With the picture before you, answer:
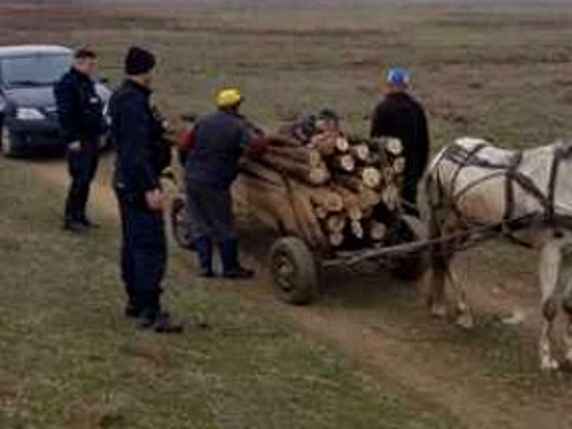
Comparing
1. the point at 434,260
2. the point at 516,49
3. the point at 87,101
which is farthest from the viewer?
the point at 516,49

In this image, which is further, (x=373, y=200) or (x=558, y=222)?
(x=373, y=200)

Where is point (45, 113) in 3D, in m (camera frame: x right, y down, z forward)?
(-4.09, -1.72, 20.05)

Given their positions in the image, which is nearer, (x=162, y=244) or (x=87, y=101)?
(x=162, y=244)

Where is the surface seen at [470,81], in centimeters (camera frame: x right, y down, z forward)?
(580, -418, 3631)

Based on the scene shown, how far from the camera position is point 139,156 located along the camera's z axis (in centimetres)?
979

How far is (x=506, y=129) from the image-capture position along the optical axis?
78.9 feet

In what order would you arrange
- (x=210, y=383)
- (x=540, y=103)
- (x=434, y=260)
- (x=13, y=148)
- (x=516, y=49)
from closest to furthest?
(x=210, y=383) < (x=434, y=260) < (x=13, y=148) < (x=540, y=103) < (x=516, y=49)

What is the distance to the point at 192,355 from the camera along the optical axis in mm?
9741

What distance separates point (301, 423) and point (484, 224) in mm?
3072

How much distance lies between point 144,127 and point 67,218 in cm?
524

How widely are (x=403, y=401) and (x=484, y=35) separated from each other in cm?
5554

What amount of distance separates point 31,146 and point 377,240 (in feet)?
32.6

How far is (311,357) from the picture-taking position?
32.9 feet

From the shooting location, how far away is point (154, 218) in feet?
33.0

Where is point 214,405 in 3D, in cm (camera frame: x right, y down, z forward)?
(-51, 136, 846)

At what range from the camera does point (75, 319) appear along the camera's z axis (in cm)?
1052

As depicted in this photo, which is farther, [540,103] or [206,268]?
[540,103]

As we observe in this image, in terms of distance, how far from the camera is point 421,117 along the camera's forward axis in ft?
41.8

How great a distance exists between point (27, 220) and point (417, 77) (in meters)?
24.7

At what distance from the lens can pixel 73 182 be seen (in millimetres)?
14659

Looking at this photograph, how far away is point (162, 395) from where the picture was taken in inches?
336

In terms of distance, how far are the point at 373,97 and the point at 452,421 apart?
22934mm
